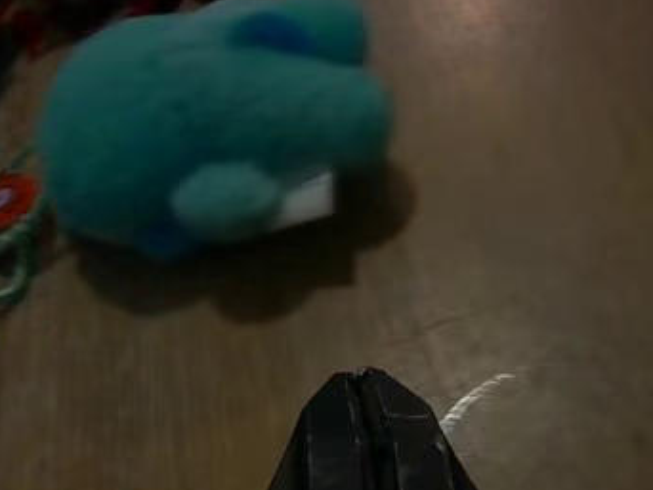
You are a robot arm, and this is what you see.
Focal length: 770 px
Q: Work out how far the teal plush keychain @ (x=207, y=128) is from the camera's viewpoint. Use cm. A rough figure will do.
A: 18
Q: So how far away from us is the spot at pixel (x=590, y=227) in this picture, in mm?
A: 168
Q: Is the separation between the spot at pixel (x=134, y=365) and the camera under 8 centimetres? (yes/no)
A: No
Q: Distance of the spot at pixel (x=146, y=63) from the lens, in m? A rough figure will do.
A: 0.19
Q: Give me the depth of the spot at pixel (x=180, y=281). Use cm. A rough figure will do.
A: 20
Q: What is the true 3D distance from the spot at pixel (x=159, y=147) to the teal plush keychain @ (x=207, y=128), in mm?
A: 12
